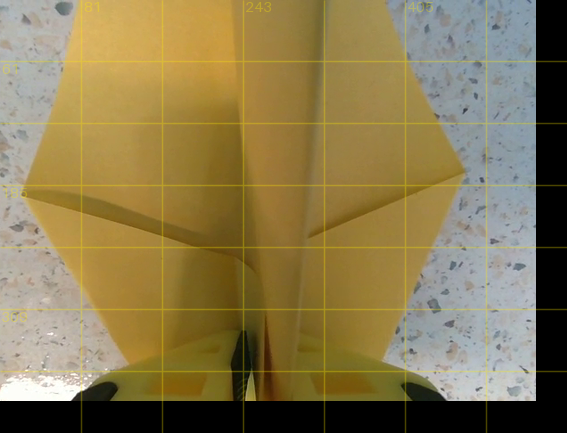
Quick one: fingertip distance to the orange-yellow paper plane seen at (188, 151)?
about 0.054 m
